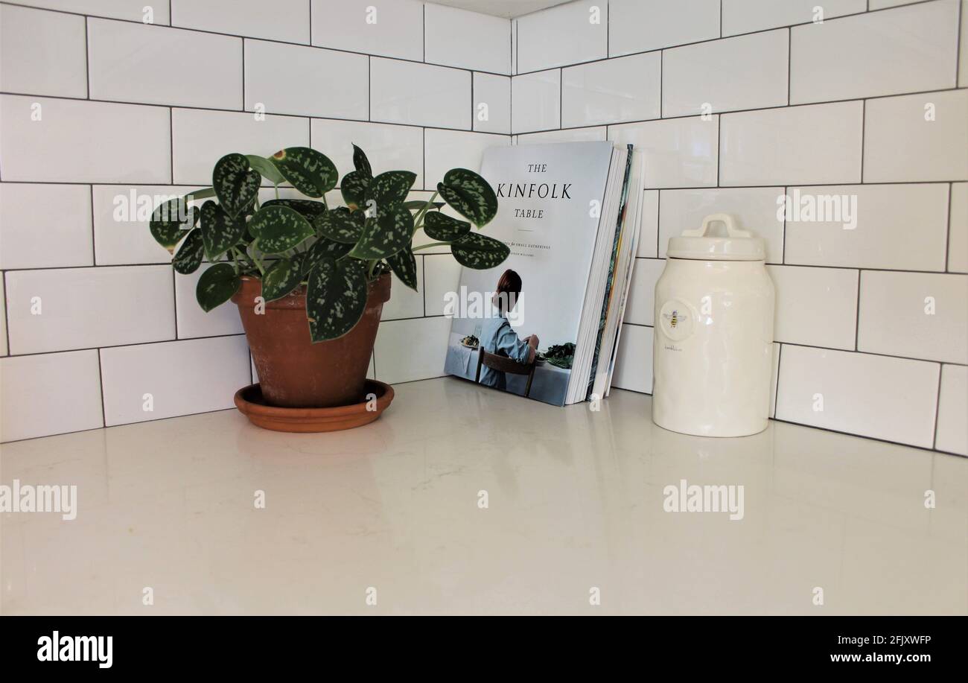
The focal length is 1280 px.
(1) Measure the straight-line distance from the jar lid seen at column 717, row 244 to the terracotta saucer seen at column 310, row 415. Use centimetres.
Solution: 46.8 cm
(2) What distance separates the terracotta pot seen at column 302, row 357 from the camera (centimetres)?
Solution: 136.7 cm
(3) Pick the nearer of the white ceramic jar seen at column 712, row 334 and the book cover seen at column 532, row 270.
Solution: the white ceramic jar
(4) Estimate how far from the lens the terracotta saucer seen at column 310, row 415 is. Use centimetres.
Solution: 137.4 cm
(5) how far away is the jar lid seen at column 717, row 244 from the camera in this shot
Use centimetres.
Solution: 133.4 cm
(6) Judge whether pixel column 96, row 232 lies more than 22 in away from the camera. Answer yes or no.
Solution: yes
